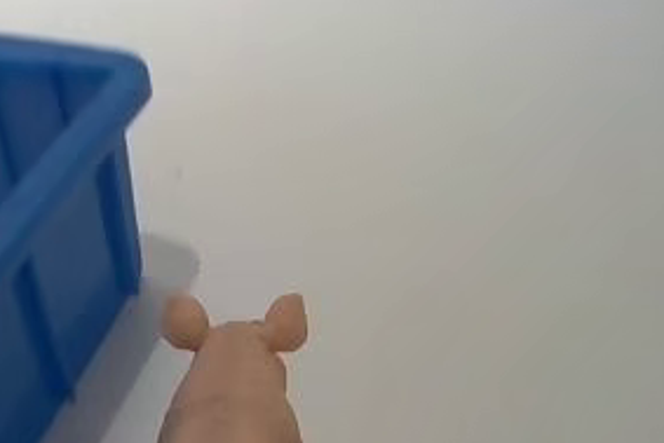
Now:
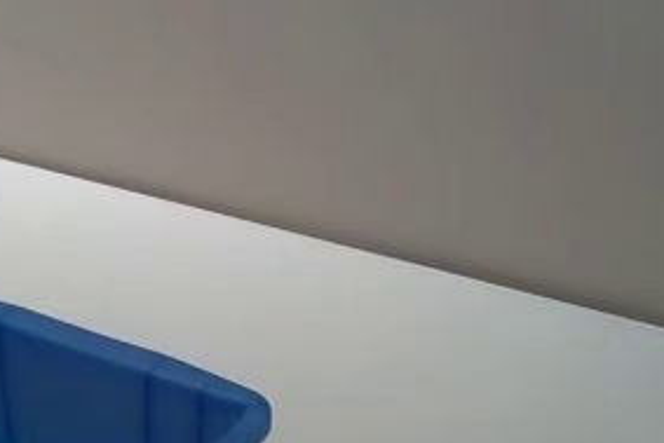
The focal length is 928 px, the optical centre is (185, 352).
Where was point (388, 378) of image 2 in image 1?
[300, 60]
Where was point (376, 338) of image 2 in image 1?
[280, 21]
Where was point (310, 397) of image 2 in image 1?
[211, 95]
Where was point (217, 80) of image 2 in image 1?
out of view
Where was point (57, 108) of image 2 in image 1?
out of view
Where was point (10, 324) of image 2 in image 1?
out of view
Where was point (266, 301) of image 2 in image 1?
[145, 4]
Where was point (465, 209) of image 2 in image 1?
out of view
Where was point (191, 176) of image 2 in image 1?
out of view
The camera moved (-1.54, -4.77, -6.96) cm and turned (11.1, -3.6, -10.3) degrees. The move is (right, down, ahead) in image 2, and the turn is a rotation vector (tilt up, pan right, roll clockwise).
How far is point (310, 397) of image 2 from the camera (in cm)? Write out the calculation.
Same point in image 1: (211, 95)
Lens distortion: small
Corrected for the turn = (211, 95) rotated by (-11.1, 3.6, 10.3) degrees = (296, 293)
Disparity in y = 293 - 397 = -104 px
Pixels from centre = 293 - 352 = -59 px
Depth = (focal length × move down - pixels from centre × move ahead) / disparity = (928 × (-4.77) - (-59) × (-6.96)) / (-104) = (-4426.56 - 410.64) / (-104) = -4837.2 / (-104) = 46.5 cm
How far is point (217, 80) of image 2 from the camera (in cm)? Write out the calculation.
Same point in image 1: out of view, so can't triangulate
Estimated depth ≈ 58.9 cm
